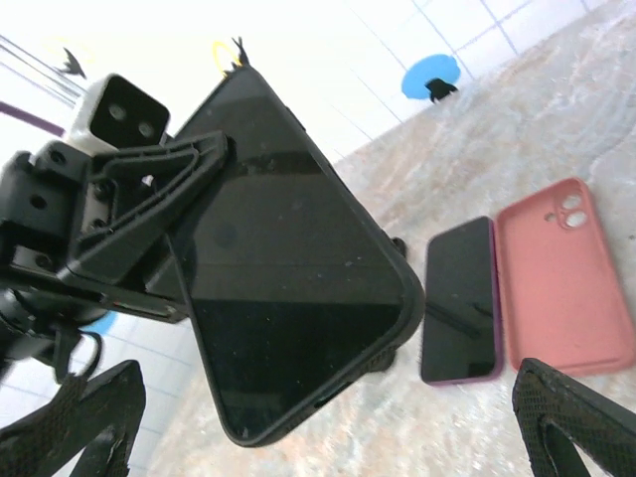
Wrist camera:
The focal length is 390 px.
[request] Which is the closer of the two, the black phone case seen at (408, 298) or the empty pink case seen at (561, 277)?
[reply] black phone case
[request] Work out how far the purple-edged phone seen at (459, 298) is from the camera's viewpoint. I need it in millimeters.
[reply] 327
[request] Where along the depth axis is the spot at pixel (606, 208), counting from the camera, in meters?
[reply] 0.275
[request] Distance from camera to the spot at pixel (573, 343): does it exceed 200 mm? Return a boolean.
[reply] True
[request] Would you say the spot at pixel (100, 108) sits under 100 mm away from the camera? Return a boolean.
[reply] False
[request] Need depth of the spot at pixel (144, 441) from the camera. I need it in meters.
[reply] 0.742
